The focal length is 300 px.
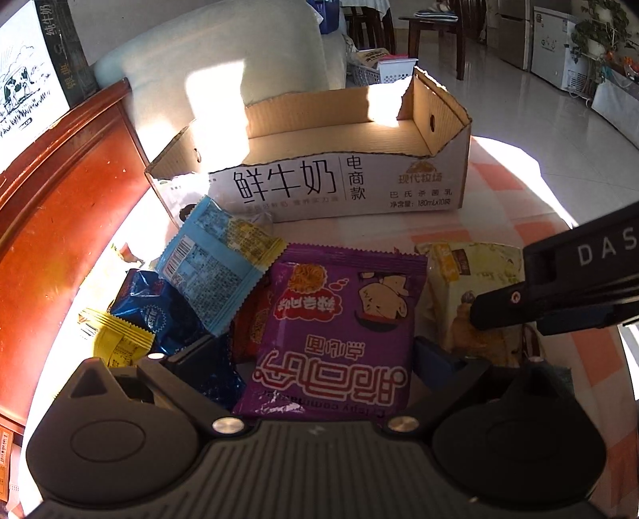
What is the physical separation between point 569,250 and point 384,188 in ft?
0.582

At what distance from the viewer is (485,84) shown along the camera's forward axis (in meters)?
1.429

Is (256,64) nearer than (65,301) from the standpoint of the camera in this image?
No

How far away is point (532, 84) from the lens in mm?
1521

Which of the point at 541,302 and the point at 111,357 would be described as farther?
the point at 111,357

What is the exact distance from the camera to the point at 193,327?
7.31 inches

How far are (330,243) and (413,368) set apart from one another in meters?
0.137

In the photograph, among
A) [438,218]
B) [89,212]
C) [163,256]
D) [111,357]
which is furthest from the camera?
[89,212]

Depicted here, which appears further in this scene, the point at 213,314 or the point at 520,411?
the point at 213,314

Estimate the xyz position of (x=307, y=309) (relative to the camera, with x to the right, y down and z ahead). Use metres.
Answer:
(-0.004, 0.020, 0.145)

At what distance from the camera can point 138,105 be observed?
0.351m

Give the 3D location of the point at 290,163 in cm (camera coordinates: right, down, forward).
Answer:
(-1.9, -8.1, 21.9)

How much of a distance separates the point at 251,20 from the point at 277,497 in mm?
424

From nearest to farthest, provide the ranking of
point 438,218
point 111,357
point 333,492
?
point 333,492
point 111,357
point 438,218

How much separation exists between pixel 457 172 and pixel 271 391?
0.208m

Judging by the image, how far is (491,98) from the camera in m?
1.248

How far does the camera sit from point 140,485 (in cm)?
3.6

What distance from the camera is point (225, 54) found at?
304mm

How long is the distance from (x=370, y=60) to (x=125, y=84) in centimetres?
130.3

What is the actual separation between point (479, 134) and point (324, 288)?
116.8 centimetres

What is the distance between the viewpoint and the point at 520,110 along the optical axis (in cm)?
113.8

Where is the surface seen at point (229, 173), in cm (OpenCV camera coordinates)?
(-7.1, -7.8, 22.9)

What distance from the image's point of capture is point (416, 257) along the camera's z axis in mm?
167
